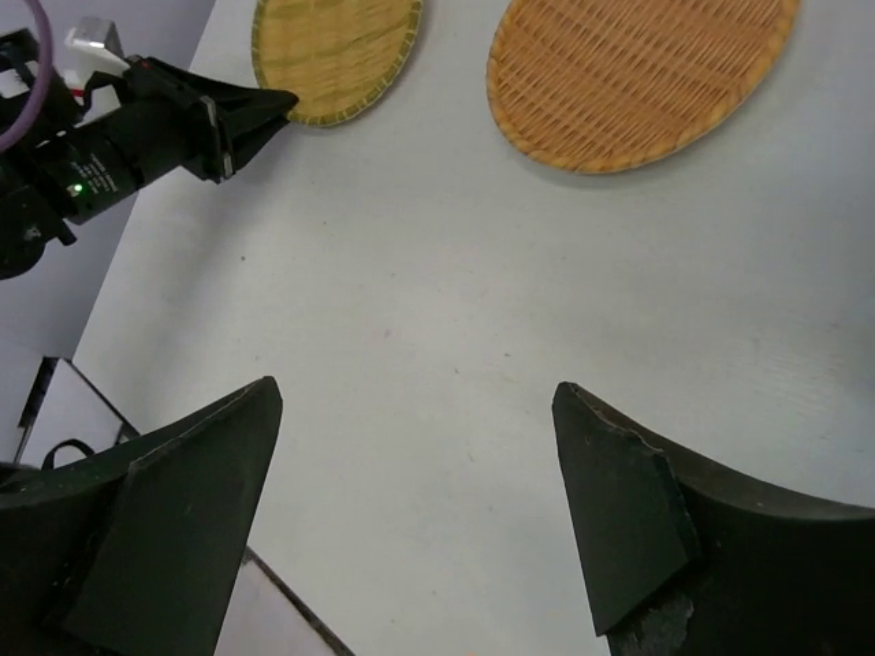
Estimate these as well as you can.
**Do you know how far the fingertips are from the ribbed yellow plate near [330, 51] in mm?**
about 443 mm

